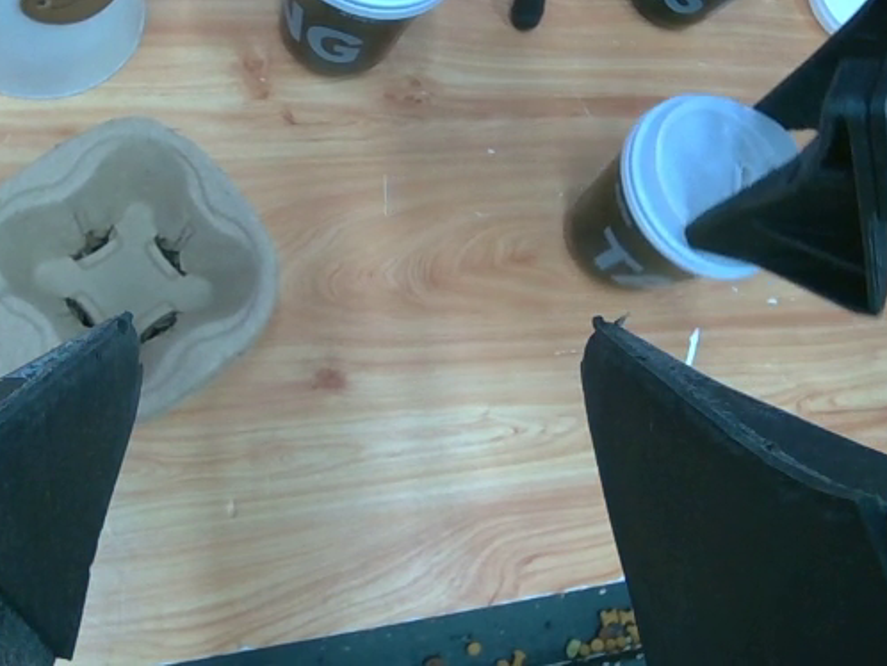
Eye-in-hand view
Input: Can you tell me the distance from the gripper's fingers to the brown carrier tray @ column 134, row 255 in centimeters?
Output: 21.2 cm
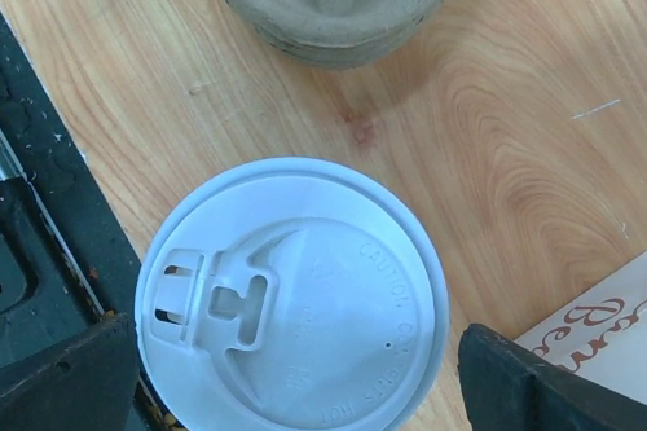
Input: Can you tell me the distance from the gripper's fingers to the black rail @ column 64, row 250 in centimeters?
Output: 16.8 cm
